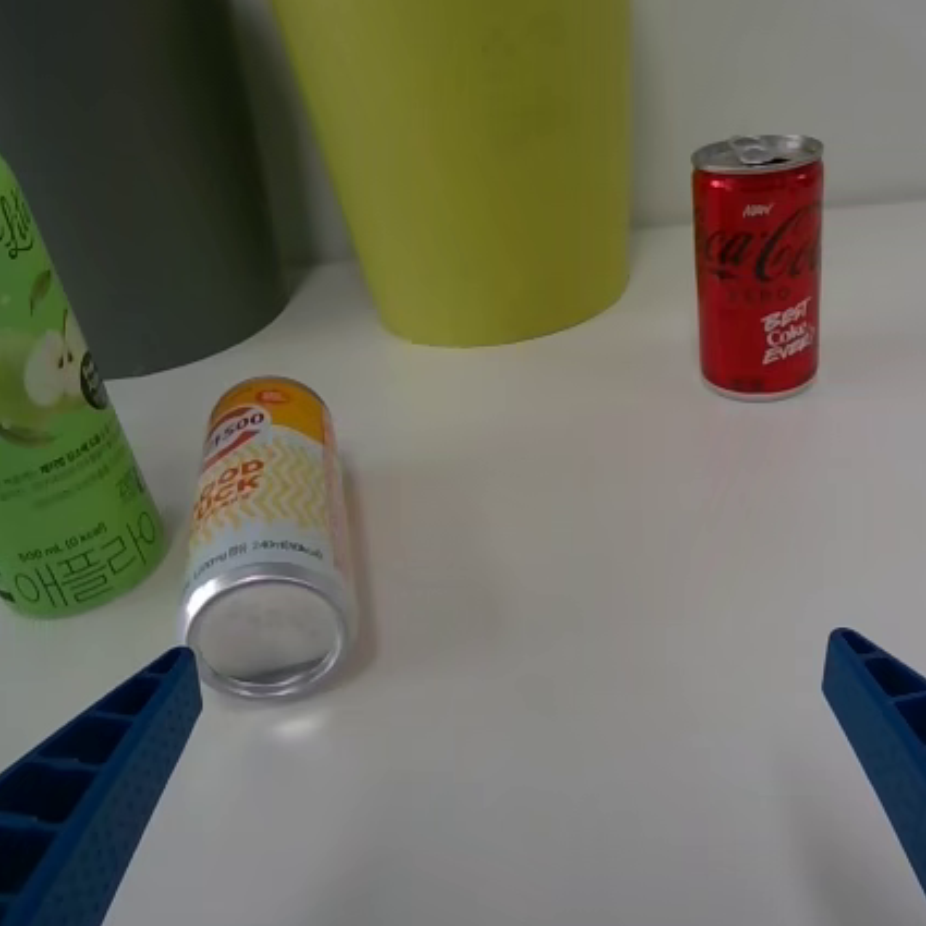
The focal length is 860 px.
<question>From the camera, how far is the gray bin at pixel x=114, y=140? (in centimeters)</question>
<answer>44.0 cm.</answer>
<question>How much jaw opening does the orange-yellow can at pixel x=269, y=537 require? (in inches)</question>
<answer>2.0 in.</answer>
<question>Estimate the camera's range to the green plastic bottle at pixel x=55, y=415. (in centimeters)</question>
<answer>28.8 cm.</answer>
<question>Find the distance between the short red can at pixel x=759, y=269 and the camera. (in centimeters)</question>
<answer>34.5 cm.</answer>
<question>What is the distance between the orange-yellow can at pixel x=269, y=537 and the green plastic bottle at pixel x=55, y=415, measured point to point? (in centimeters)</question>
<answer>9.7 cm.</answer>
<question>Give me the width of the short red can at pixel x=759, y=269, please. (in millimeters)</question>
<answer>51 mm.</answer>
